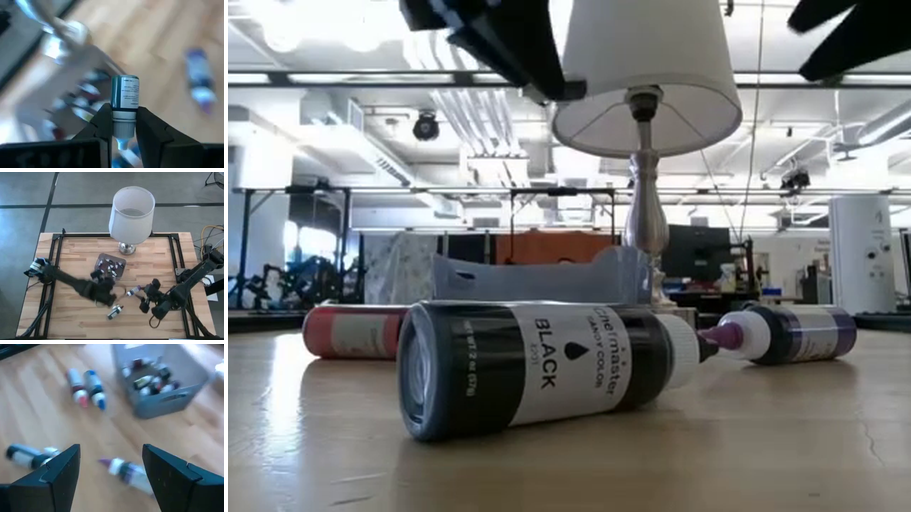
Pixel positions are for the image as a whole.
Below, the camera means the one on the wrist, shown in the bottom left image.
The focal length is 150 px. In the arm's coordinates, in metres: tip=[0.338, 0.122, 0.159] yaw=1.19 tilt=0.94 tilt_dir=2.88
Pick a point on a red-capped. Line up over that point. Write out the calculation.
Red-capped: pixel (76, 386)
Going straight down, the gripper lands at: (123, 494)
Gap right in the image ≈ -0.088 m
Gap up in the image ≈ 0.226 m
Image right, in the arm's axes = (cos(yaw), sin(yaw)) = (cos(1.19), sin(1.19)) = (0.372, 0.928)
Image up, in the arm's axes = (-sin(yaw), cos(yaw)) = (-0.928, 0.372)
Move = gap right · image right + gap up · image up = -0.088 · (0.372, 0.928) + 0.226 · (-0.928, 0.372) = (-0.242, 0.002) m
Target = tip + move = (0.338, 0.122) + (-0.242, 0.002) = (0.096, 0.124) m
Length of the move = √((-0.242)² + 0.002²) = 0.242 m
Lined up before the move (within 0.02 m)? 0.242 ≥ 0.02, so no
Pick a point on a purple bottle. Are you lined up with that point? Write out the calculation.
Purple bottle: pixel (132, 473)
Going straight down, the gripper lands at: (123, 494)
Gap right in the image ≈ 0.017 m
Gap up in the image ≈ 0.026 m
Image right, in the arm's axes = (cos(yaw), sin(yaw)) = (cos(1.19), sin(1.19)) = (0.372, 0.928)
Image up, in the arm's axes = (-sin(yaw), cos(yaw)) = (-0.928, 0.372)
Move = gap right · image right + gap up · image up = 0.017 · (0.372, 0.928) + 0.026 · (-0.928, 0.372) = (-0.018, 0.025) m
Target = tip + move = (0.338, 0.122) + (-0.018, 0.025) = (0.320, 0.147) m
Length of the move = √((-0.018)² + 0.025²) = 0.031 m
Lined up (within 0.02 m)? 0.031 ≥ 0.02, so no
